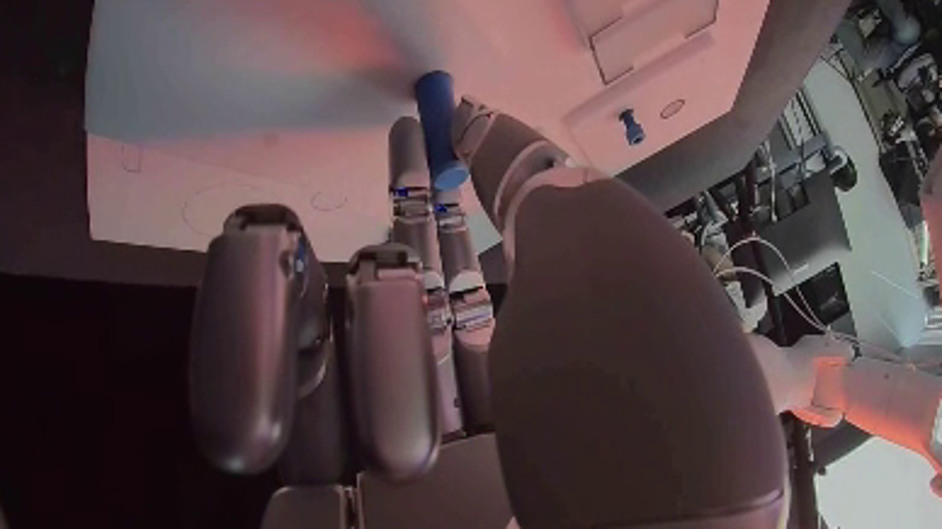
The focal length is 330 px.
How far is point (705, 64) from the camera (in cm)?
20.5
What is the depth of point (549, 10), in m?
0.132
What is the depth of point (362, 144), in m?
0.157
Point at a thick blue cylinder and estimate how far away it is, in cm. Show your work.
Pixel: (435, 95)
Opposite edges: (431, 74), (451, 189)
Size in pixels = √((451 - 431)² + (189 - 74)²) = 117 px
Physical size ≈ 4.3 cm
Depth = focal length × physical size / size in pixels = 330 × 4.3 / 117 = 12.1 cm
